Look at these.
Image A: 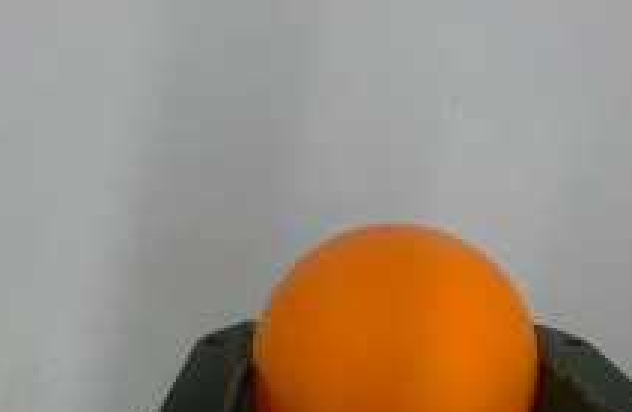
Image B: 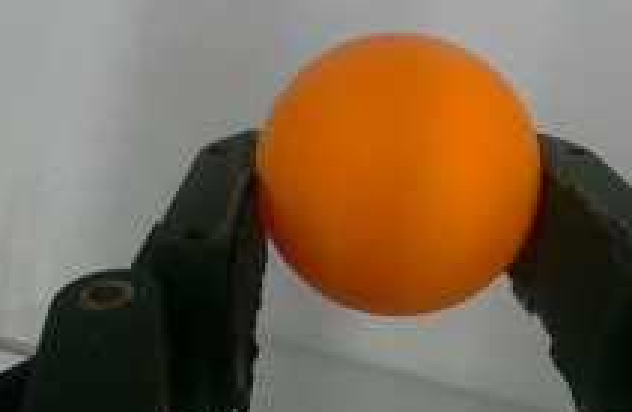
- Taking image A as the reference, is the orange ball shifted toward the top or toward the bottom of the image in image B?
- Toward the top.
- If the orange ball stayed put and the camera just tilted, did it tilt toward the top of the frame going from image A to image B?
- No.
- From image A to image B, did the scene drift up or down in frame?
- Up.
